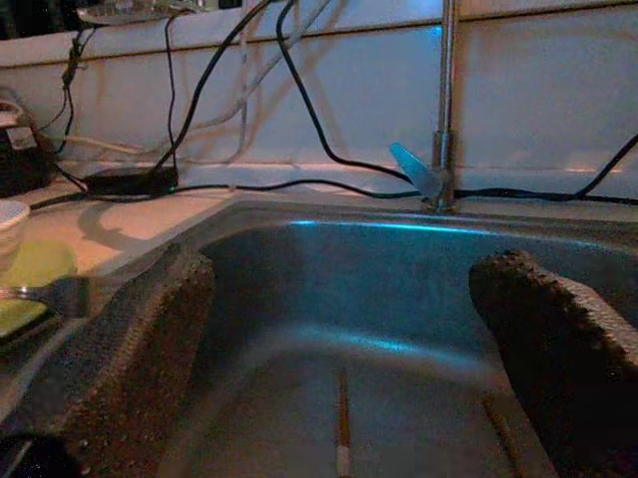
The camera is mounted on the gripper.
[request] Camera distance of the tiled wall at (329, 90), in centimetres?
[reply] 50.0 centimetres
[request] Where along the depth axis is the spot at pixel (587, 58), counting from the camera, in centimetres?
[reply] 40.1 centimetres
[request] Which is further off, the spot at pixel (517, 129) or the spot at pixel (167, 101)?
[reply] the spot at pixel (167, 101)
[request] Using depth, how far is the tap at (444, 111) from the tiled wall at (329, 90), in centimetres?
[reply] 15.2 centimetres
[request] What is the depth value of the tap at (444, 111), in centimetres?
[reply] 42.0 centimetres
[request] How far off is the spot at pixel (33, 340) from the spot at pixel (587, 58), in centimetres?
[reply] 54.7 centimetres
